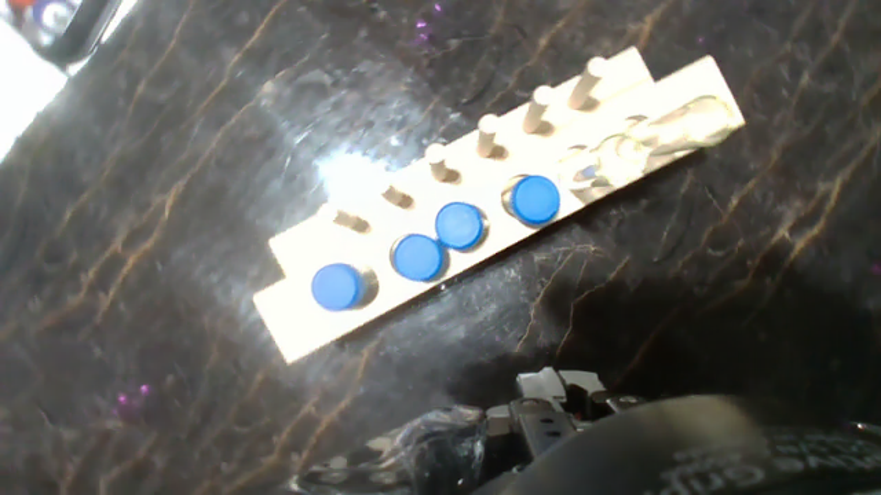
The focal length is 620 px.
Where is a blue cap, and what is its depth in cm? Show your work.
Pixel: (417, 256)
Opposite edges: (408, 278), (427, 239)
Span in the image = √((427 − 408)² + (278 − 239)²) = 43 px
Actual span ≈ 2.0 cm
Distance = focal length × actual span / span in the image = 620 × 2.0 / 43 = 28.8 cm
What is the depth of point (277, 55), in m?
0.371
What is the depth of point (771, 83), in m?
0.375
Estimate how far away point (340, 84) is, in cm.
37.2
